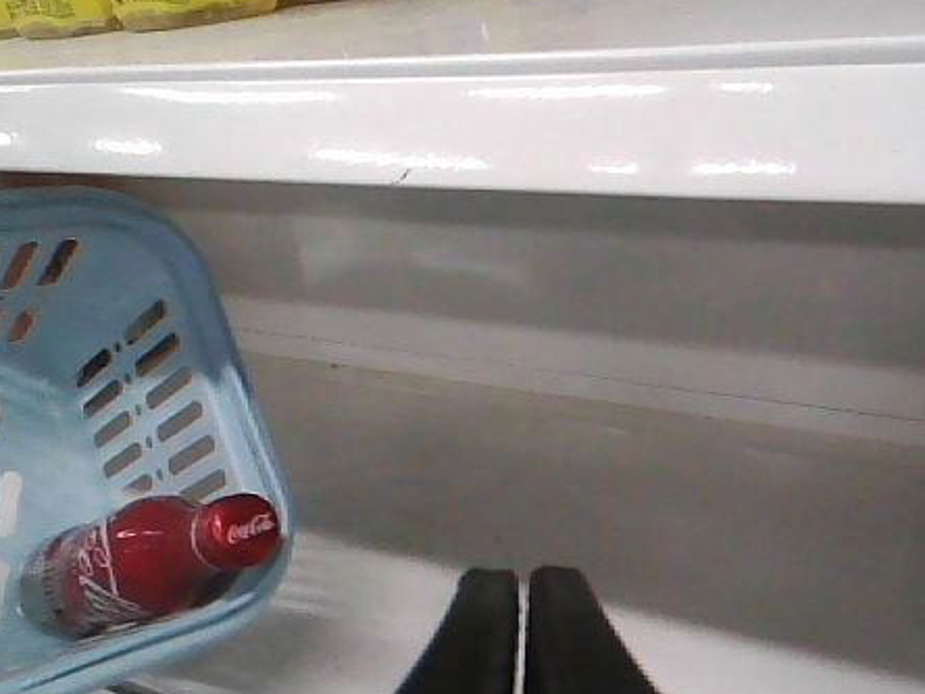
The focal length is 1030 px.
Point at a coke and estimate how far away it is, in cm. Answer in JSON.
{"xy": [134, 565], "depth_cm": 42.6}
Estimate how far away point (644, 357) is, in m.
0.695
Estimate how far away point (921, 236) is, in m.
0.568
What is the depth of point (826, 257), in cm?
60.0
